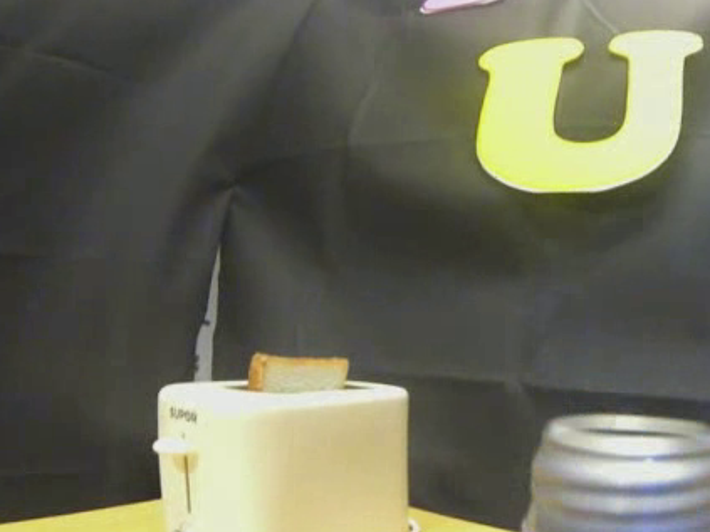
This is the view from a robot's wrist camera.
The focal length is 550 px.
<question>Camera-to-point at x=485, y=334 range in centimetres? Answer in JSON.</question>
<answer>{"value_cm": 64.2}</answer>
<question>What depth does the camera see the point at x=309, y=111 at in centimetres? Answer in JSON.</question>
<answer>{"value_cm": 100.4}</answer>
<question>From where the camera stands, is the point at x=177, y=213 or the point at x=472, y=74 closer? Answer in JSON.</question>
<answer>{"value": "point at x=472, y=74"}</answer>
